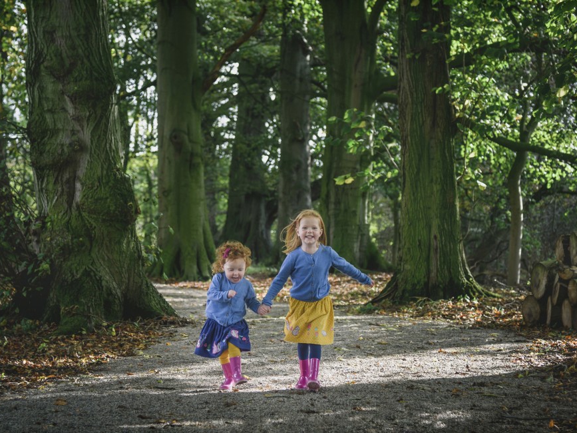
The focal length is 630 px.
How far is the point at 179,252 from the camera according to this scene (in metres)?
16.7

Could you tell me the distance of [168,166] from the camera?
657 inches

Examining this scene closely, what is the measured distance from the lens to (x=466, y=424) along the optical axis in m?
4.33

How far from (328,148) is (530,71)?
5.86 meters

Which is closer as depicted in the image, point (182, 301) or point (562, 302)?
point (562, 302)

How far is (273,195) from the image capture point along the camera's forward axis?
2675 cm

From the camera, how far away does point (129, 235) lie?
8.63 meters

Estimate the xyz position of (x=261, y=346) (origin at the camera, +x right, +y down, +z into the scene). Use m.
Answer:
(-0.33, 1.59, 7.72)

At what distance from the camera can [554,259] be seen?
8.63 metres

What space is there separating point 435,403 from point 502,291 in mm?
8924

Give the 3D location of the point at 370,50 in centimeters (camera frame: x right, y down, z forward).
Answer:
(215, -433, 1659)

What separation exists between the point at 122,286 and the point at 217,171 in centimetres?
2153

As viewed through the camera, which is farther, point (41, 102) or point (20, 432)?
point (41, 102)

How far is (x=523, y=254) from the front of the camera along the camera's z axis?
74.9ft

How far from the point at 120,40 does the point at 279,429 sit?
20.4 meters

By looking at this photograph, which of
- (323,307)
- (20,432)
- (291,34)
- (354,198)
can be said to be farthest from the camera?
(291,34)

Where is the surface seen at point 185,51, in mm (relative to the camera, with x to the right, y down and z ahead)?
(-2773, -4427, 16981)

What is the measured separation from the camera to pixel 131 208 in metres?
8.51

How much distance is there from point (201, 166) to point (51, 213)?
9.08 metres

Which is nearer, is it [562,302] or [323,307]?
[323,307]

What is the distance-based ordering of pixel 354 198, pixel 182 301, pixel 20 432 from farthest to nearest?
1. pixel 354 198
2. pixel 182 301
3. pixel 20 432

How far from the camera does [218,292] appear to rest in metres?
5.41

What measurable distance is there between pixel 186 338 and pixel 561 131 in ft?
38.9
